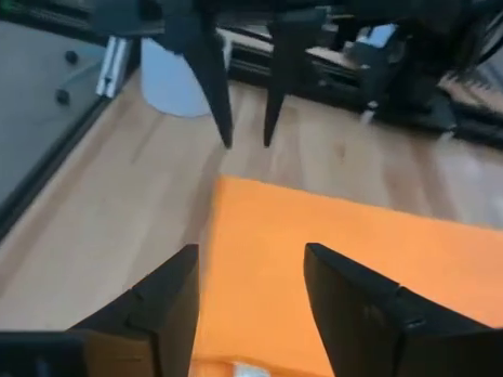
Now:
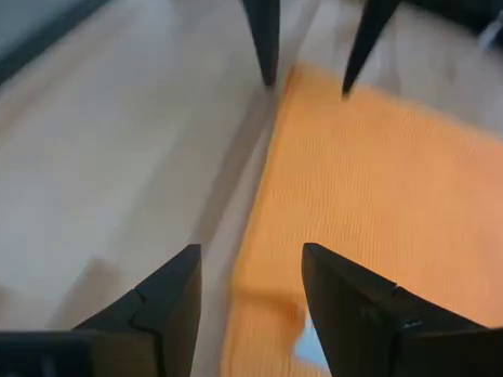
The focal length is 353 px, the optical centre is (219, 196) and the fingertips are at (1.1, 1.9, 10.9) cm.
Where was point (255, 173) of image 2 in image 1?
[204, 249]
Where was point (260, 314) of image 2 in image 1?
[212, 374]
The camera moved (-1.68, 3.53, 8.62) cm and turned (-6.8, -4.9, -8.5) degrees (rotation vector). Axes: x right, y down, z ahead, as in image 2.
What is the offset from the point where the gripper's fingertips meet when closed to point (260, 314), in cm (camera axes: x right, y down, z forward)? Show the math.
Same point in image 1: (212, 374)
Lens distortion: small
Without the rotation = (212, 374) rotated by (6.8, 4.9, 8.5) degrees = (220, 324)
Shift in x = 220 - 260 = -40 px
Pixels from centre = 220 - 219 = 1 px
Depth = (focal length × move right - pixels from centre × move ahead) / shift = (353 × (-1.68) - 1 × 8.62) / (-40) = (-593.04 - 8.62) / (-40) = -601.66 / (-40) = 15.0 cm
Right of the camera = (x - centre x) × depth / focal length = (260 - 219) × 15.0 / 353 = 1.7 cm
Down from the camera = (y - centre y) × depth / focal length = (314 - 196) × 15.0 / 353 = 5.0 cm
Offset = (right, down, depth) - fingertips = (1.7, 5.0, 15.0) - (1.1, 1.9, 10.9) = (0.6, 3.1, 4.1) cm
Between the fingers? no
